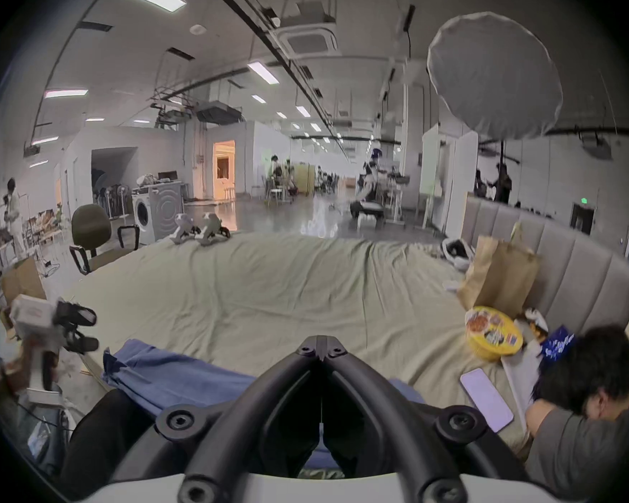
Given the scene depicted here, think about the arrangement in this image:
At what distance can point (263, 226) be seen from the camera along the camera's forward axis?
353.1cm

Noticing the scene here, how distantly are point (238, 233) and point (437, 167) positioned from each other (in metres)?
3.837

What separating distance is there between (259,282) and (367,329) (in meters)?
0.390

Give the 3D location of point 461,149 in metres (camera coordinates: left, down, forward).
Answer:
(-2.252, -1.601, 2.342)

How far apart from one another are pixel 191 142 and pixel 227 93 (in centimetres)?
217.9

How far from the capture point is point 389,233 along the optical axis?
3281 mm

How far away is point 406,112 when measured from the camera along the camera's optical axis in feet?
15.195

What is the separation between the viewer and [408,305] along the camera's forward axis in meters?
0.564

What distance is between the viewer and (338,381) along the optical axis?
0.242 ft

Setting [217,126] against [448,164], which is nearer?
[448,164]

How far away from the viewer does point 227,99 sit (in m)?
5.605

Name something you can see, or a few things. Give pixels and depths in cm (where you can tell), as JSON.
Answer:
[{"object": "yellow bowl", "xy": [494, 333], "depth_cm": 34.5}, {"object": "phone", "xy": [487, 399]}, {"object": "paper bag", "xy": [498, 276], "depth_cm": 42.9}, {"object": "shirt", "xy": [185, 374], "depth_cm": 30.3}, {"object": "person", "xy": [590, 388]}]

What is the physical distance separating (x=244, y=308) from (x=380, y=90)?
7.873 m

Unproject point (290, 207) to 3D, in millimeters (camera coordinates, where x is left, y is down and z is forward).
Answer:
(639, -1181, 5350)

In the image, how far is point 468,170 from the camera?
2170 mm

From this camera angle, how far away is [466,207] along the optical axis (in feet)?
3.211

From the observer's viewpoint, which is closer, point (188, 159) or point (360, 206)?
point (360, 206)

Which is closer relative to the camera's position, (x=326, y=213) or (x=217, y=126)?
(x=326, y=213)
